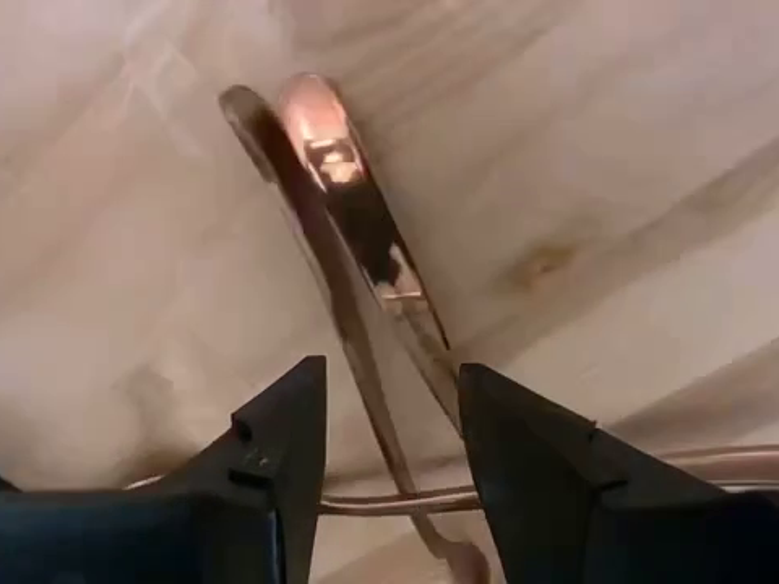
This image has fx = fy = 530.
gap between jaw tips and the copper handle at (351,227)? 3.5 centimeters
